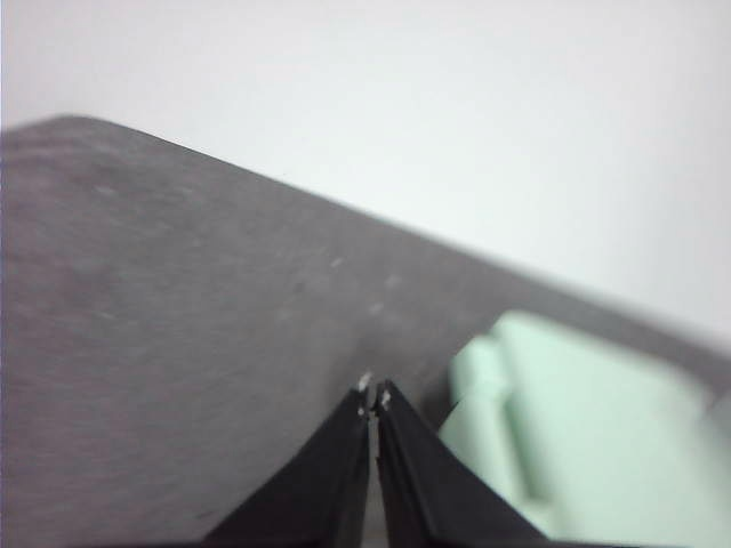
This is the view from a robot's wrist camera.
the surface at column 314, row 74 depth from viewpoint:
65.2 cm
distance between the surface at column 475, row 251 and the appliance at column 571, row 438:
51.1 cm
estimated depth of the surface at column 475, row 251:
74.9 cm
